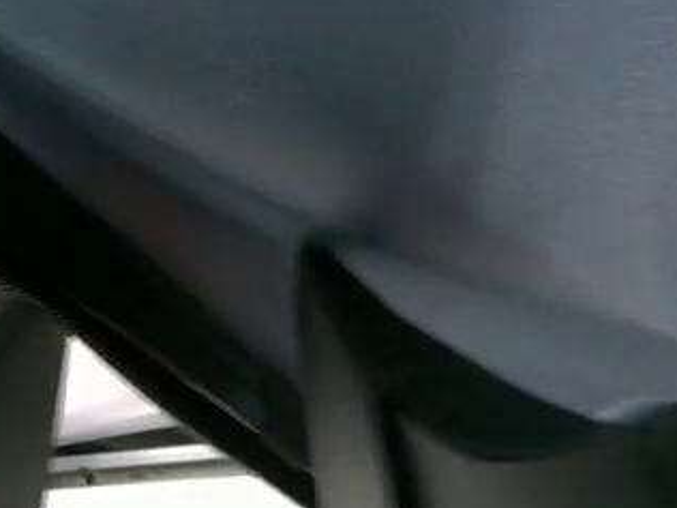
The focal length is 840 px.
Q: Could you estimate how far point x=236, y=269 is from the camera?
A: Around 13.7 centimetres.
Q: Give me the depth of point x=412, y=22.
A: Around 11.2 centimetres.
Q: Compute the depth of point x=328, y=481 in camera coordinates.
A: Around 11.6 centimetres.
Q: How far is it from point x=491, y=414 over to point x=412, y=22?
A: Around 5.6 centimetres.
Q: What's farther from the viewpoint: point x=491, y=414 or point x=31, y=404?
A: Point x=31, y=404.
